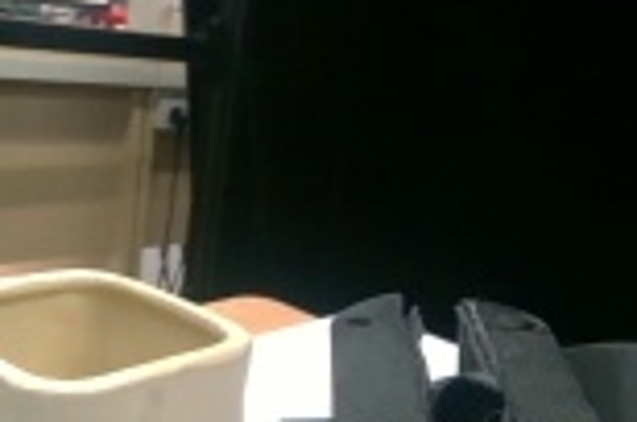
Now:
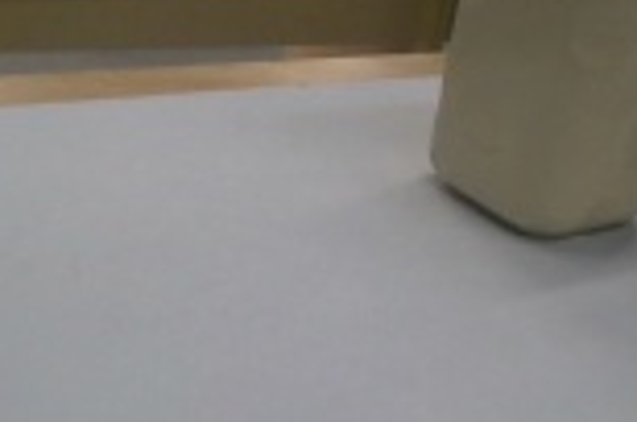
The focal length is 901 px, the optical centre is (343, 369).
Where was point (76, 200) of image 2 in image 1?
out of view
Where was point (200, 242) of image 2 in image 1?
out of view
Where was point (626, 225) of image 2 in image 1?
out of view
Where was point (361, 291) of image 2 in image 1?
out of view
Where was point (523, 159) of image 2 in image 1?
out of view
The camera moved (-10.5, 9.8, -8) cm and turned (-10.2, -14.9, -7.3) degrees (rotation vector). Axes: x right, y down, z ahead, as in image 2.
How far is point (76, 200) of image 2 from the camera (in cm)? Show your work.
In image 1: out of view, so can't triangulate
Depth ≈ 33.3 cm
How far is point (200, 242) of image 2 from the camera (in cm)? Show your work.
In image 1: out of view, so can't triangulate
Depth ≈ 32.2 cm
